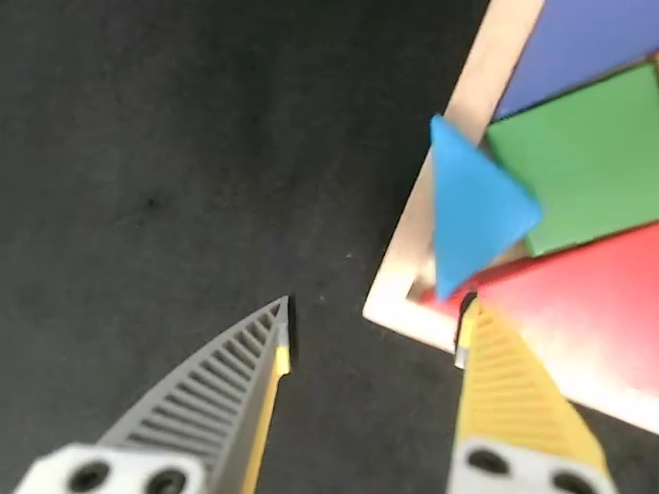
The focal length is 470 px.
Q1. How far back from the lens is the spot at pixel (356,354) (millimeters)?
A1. around 153 mm

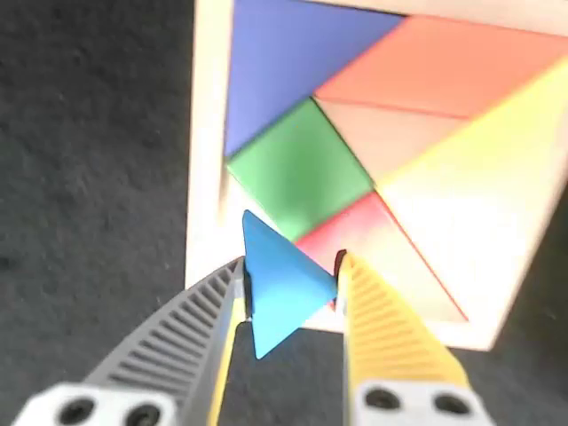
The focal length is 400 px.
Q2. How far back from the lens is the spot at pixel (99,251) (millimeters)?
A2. around 163 mm

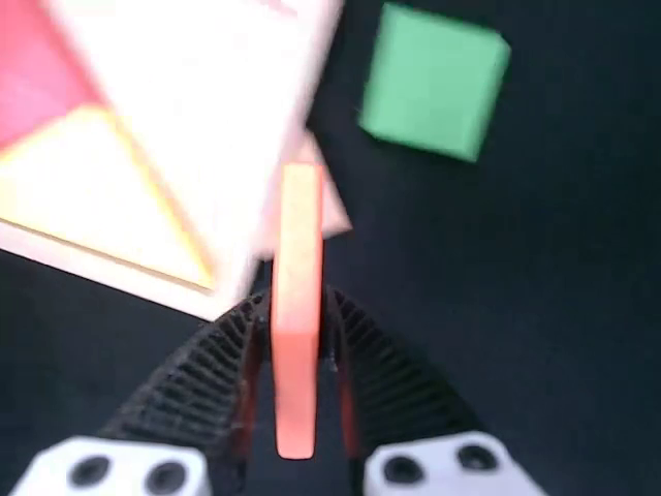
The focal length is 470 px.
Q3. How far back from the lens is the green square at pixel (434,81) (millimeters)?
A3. around 145 mm

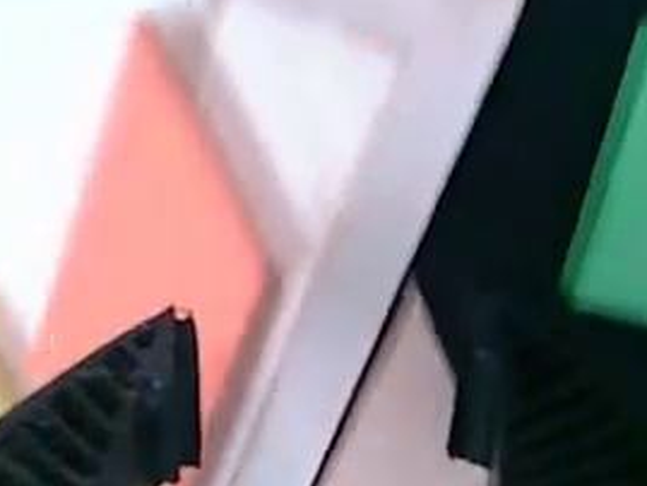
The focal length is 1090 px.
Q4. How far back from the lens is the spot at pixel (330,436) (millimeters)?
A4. around 153 mm

